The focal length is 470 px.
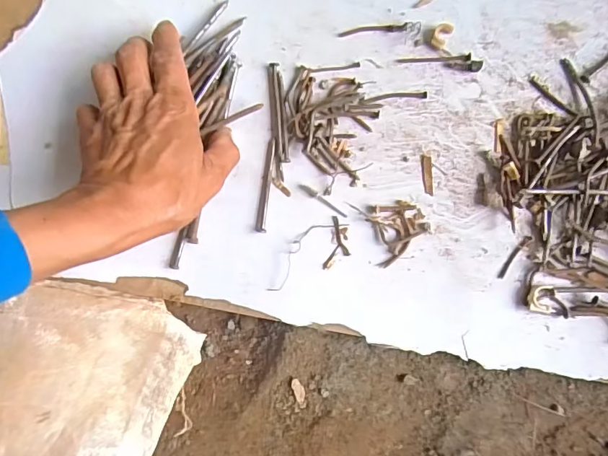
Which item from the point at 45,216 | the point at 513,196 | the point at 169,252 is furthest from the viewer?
the point at 169,252

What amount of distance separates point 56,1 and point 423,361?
1.373 feet

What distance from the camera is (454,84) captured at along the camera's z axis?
0.357 metres

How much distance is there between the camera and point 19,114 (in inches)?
15.08

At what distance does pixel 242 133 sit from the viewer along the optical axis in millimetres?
373

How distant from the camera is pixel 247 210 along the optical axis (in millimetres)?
369

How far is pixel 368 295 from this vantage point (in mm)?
358

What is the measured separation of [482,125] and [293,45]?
0.160 meters

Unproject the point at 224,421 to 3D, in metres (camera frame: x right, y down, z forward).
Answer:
(-0.067, 0.164, 0.395)

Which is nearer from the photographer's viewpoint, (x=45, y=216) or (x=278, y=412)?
(x=45, y=216)

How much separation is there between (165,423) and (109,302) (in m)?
0.127

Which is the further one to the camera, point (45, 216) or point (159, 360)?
point (159, 360)

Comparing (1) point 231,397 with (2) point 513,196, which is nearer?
(2) point 513,196

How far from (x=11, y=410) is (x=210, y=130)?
0.263m

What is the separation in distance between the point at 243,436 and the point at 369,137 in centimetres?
26.7

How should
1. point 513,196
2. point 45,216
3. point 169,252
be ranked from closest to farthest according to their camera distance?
1. point 45,216
2. point 513,196
3. point 169,252

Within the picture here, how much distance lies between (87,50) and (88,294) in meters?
0.198

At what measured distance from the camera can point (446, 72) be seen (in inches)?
14.05

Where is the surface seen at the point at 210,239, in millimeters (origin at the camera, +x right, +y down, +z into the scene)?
(-74, 9, 368)

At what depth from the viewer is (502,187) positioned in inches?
13.42

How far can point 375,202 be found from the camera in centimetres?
35.9

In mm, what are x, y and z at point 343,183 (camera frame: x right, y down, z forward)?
(31, -35, 362)

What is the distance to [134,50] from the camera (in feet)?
1.071
